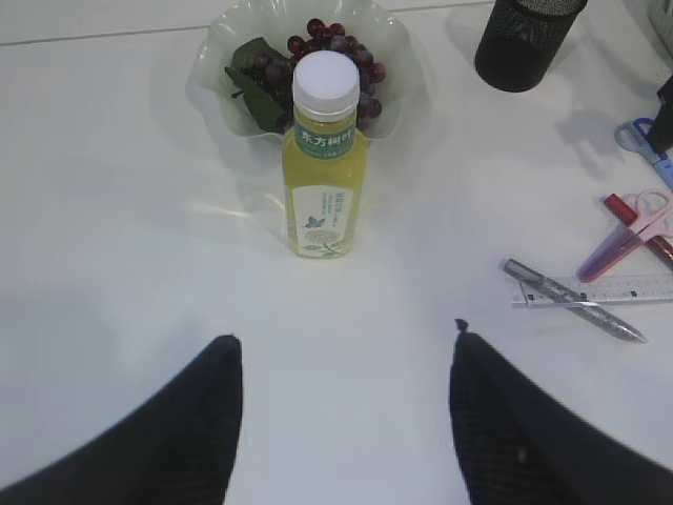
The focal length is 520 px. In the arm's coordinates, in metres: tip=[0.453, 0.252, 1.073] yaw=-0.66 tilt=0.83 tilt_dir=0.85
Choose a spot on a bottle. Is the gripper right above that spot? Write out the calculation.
Bottle: at (323, 146)
Spot straight below the gripper: (311, 457)
Gap right in the picture ≈ -0.001 m
Gap up in the picture ≈ 0.175 m
Picture right, in the arm's axes = (cos(yaw), sin(yaw)) = (cos(-0.66), sin(-0.66)) = (0.790, -0.613)
Picture up, in the arm's axes = (-sin(yaw), cos(yaw)) = (0.613, 0.790)
Move = gap right * picture right + gap up * picture up = -0.001 * (0.790, -0.613) + 0.175 * (0.613, 0.790) = (0.106, 0.139) m
New position = tip + move = (0.453, 0.252) + (0.106, 0.139) = (0.559, 0.391) m
Distance to move = sqrt(0.106^2 + 0.139^2) = 0.175 m
Lined up (within 0.02 m)? 0.175 >= 0.02, so no
